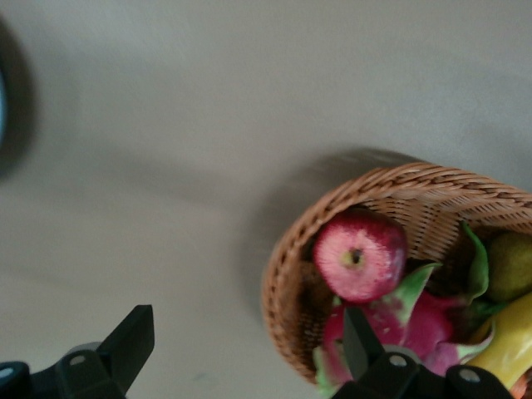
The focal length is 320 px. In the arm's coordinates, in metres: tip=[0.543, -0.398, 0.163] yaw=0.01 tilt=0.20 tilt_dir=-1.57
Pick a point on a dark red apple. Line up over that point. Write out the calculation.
Dark red apple: at (361, 248)
Where the gripper would land: (258, 217)
Offset right in the picture ≈ 0.079 m
Offset up in the picture ≈ 0.004 m
Picture right, in the arm's axes = (cos(yaw), sin(yaw)) = (cos(0.01), sin(0.01)) = (1.000, 0.010)
Picture up, in the arm's axes = (-sin(yaw), cos(yaw)) = (-0.010, 1.000)
Move = offset right × picture right + offset up × picture up = 0.079 × (1.000, 0.010) + 0.004 × (-0.010, 1.000) = (0.079, 0.005) m
Goal = tip + move = (0.543, -0.398) + (0.079, 0.005) = (0.622, -0.393) m
Length of the move = √(0.079² + 0.005²) = 0.079 m
Lined up to begin with (within 0.02 m)? 0.079 ≥ 0.02, so no
